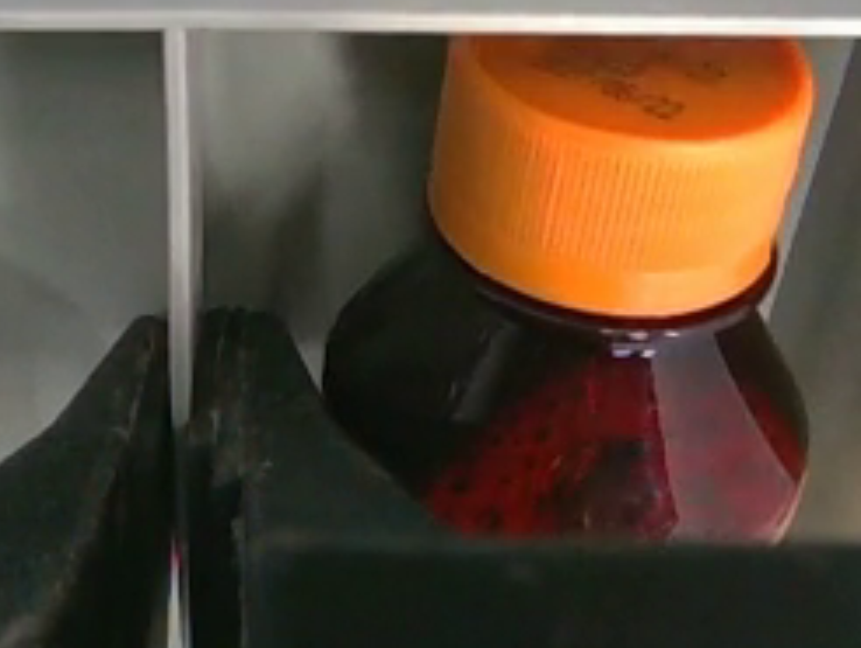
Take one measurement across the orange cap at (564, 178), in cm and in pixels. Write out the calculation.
True size ≈ 2.8 cm
Endpoints: (432, 178), (792, 178)
Size in pixels = 792 - 432 = 360 px
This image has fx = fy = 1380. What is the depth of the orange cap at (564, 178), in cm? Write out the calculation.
Distance from the camera = focal length · true size / size in pixels = 1380 · 2.8 / 360 = 10.7 cm
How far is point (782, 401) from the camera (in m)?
0.115
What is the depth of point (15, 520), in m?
0.084
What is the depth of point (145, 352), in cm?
12.3
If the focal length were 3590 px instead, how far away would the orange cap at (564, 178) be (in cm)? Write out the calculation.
Distance from the camera = focal length · true size / size in pixels = 3590 · 2.8 / 360 = 27.9 cm
